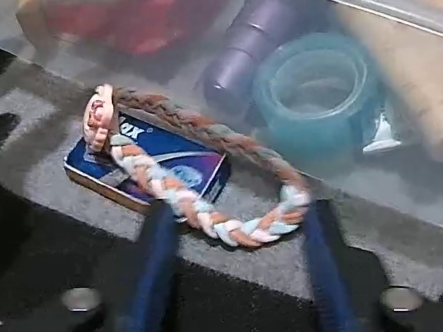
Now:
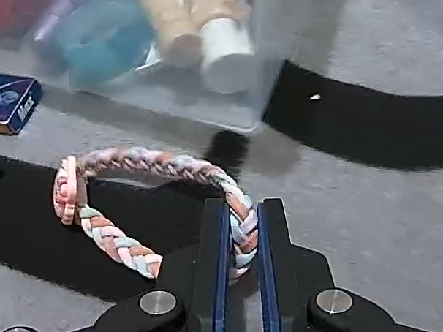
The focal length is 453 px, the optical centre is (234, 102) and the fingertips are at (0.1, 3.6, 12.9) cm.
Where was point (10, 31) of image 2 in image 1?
[156, 56]
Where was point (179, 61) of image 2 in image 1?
[438, 155]
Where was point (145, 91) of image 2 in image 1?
[367, 175]
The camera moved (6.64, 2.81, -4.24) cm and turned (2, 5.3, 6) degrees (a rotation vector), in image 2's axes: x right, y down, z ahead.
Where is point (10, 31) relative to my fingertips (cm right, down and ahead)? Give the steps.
Same point in image 1: (156, 56)
Lens distortion: too large to triangulate
Depth ≈ 17.0 cm
Right of the camera ≈ -9.3 cm
Down from the camera ≈ -3.0 cm
Offset = (right, down, depth) - fingertips = (-9.3, -3.0, 17.0) - (0.1, 3.6, 12.9) = (-9.4, -6.6, 4.1) cm
Is that point where the fingertips would close? no
